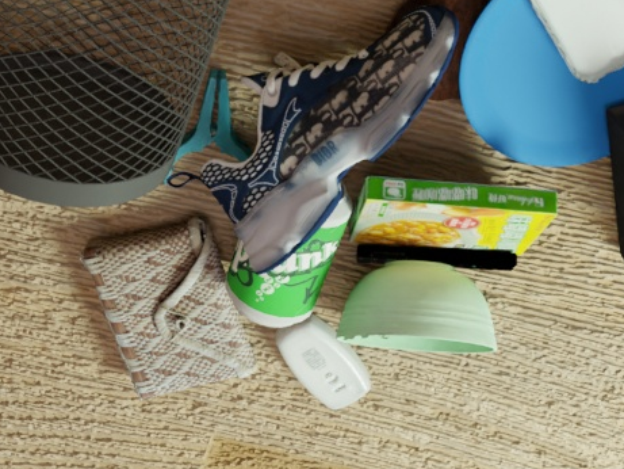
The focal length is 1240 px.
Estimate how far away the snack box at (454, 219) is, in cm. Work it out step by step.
Opposite edges: (358, 206), (554, 219)
True size parallel to the image plane ≈ 17.8 cm
Size in the image = √((554 - 358)² + (219 - 206)²) = 196 px
Depth = focal length · true size / size in the image = 1240 · 17.8 / 196 = 112.6 cm
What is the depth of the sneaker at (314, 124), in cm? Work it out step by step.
Opposite edges: (448, 11), (242, 253)
True size parallel to the image plane ≈ 26.5 cm
Size in the image = √((448 - 242)² + (253 - 11)²) = 318 px
Depth = focal length · true size / size in the image = 1240 · 26.5 / 318 = 103.3 cm
